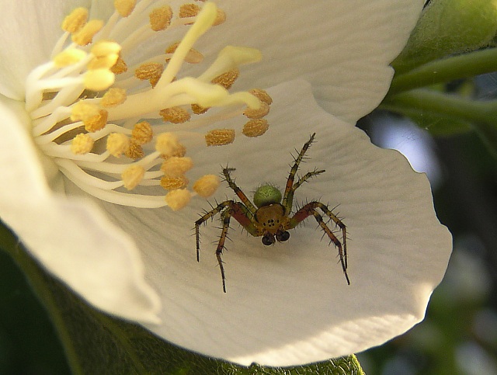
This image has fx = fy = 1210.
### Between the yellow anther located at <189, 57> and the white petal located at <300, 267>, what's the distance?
approximately 1.4 centimetres

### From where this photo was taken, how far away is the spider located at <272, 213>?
approximately 7.0 centimetres

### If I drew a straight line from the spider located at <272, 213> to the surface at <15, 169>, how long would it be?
approximately 2.2 centimetres

